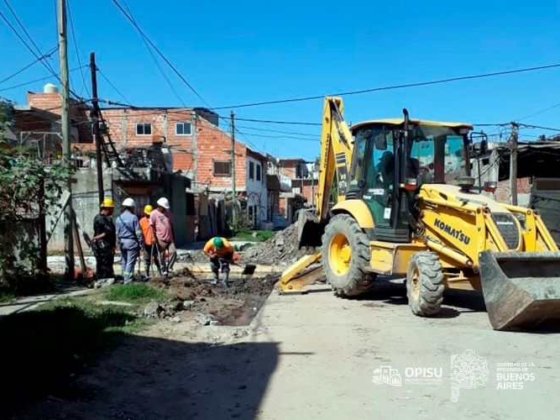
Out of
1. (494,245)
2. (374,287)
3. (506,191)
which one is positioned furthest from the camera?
(506,191)

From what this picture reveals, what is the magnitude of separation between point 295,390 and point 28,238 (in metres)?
7.02

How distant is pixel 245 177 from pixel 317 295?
29.7 m

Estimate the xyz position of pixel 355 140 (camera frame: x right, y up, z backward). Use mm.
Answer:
(1356, 1243, -9500)

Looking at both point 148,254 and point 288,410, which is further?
point 148,254

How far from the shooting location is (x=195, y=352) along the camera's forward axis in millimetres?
6154

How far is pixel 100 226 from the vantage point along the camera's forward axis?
35.3 ft

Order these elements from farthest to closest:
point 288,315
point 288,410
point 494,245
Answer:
1. point 288,315
2. point 494,245
3. point 288,410

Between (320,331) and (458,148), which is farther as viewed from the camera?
(458,148)

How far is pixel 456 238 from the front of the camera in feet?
24.9

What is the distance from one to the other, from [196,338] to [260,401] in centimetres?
242

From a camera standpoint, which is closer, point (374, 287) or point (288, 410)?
point (288, 410)

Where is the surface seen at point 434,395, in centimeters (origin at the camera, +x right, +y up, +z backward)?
(132, -159, -453)

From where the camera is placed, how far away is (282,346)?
6.26 m

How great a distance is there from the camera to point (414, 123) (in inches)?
340

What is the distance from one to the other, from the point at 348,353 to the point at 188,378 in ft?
5.92

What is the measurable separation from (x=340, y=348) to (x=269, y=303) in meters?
3.50

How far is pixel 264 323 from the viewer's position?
759 cm

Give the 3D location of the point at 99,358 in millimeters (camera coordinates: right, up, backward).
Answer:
(-1815, -1490, -5334)

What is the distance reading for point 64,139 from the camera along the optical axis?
11.7m

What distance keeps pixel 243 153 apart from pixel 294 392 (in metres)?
35.1

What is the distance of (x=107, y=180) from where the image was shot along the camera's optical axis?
21.7 m

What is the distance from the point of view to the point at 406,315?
25.7 ft
